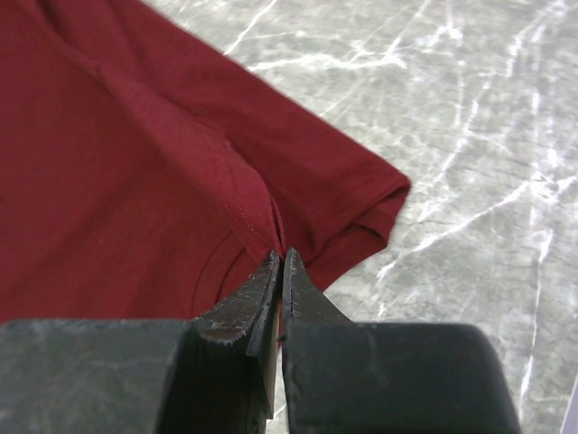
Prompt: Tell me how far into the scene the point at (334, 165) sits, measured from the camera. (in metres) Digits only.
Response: 0.307

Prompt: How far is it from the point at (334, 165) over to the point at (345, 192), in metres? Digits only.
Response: 0.025

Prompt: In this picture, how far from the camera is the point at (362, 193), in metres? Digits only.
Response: 0.301

